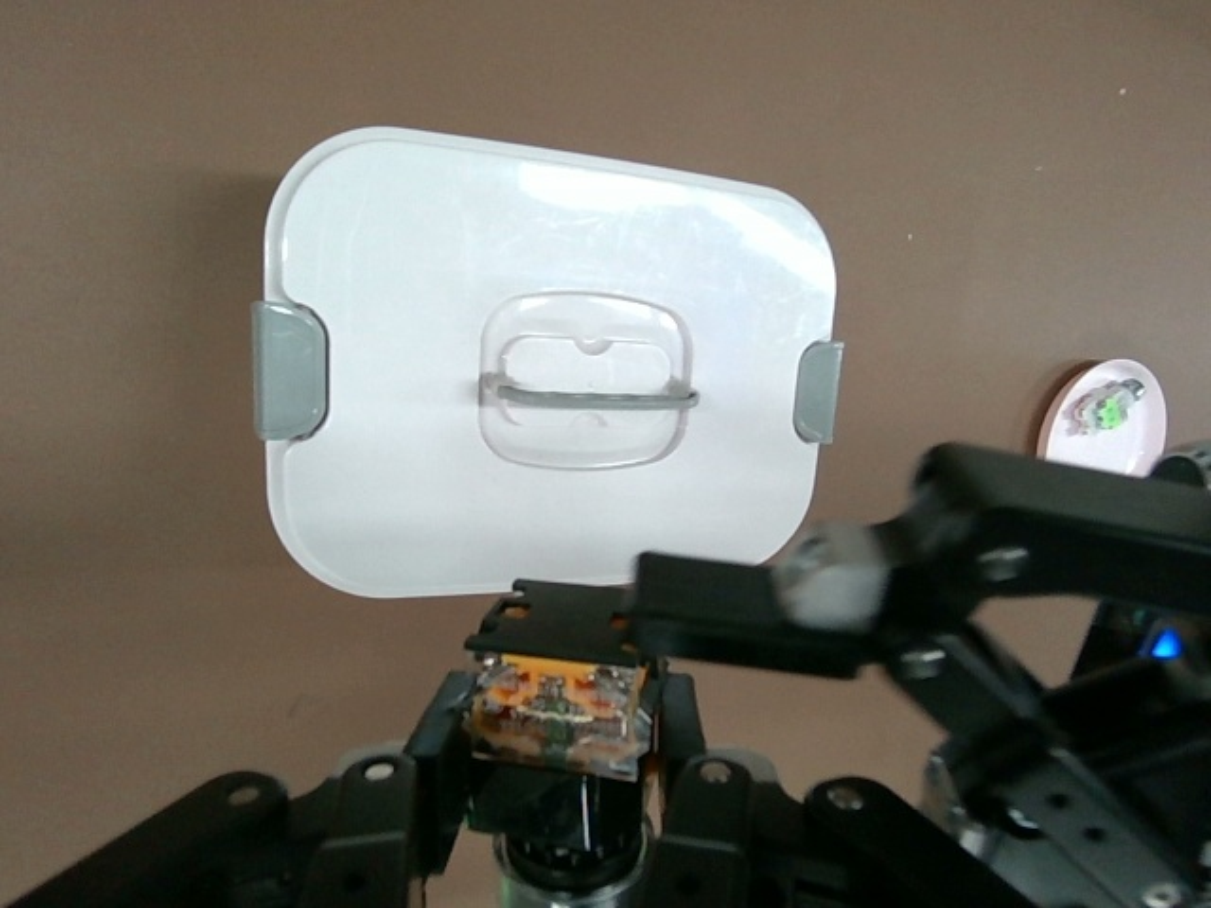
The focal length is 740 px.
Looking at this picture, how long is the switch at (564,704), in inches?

1.3 inches.

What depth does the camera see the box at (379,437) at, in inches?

14.4 inches.

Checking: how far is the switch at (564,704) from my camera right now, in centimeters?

12.6 centimeters.

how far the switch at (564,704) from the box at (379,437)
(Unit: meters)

0.269 meters.

